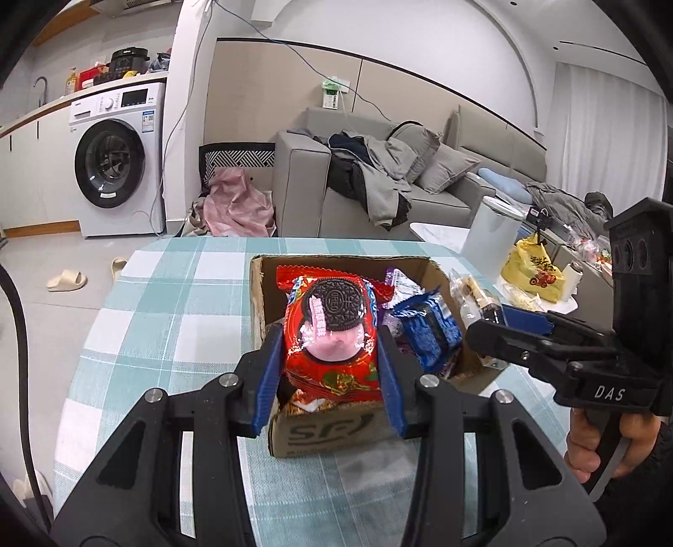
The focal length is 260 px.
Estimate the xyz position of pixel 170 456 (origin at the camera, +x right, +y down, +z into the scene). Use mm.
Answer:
(-47, 56, 49)

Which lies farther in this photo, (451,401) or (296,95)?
(296,95)

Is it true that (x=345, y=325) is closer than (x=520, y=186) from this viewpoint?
Yes

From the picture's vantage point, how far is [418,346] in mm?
249

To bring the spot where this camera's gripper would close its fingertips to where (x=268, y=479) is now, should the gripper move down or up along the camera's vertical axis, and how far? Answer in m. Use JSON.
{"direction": "down", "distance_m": 0.182}

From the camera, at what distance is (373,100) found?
79.49 inches

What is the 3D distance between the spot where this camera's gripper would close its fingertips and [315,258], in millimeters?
181

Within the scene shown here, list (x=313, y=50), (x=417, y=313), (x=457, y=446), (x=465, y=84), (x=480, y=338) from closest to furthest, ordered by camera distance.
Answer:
(x=457, y=446), (x=480, y=338), (x=417, y=313), (x=313, y=50), (x=465, y=84)

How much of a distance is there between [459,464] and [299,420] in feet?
0.42

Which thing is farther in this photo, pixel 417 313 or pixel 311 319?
pixel 417 313

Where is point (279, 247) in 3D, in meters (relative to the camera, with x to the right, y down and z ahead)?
(-0.113, -0.037, 0.572)

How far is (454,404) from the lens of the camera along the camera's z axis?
0.06 metres

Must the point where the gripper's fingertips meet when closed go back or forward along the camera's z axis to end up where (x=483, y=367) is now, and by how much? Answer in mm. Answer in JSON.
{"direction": "forward", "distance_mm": 61}

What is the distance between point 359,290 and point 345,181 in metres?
1.47

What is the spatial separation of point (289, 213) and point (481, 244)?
1.12m

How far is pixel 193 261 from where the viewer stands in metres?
0.47

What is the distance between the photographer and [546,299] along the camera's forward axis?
770mm

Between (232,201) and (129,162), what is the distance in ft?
2.94

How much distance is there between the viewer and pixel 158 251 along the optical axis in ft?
1.54

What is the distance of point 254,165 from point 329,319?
222.1 centimetres

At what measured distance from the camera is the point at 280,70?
1698 mm

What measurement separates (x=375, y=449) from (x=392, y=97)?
2.59 metres

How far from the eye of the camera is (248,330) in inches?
14.06

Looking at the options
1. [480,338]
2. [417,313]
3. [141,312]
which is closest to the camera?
[480,338]

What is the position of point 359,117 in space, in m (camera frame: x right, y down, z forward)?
(0.252, -1.254, 1.953)

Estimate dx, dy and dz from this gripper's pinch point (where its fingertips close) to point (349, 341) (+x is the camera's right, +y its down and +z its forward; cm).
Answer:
(0.8, -0.2, -2.3)

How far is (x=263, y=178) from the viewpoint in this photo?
2127 mm
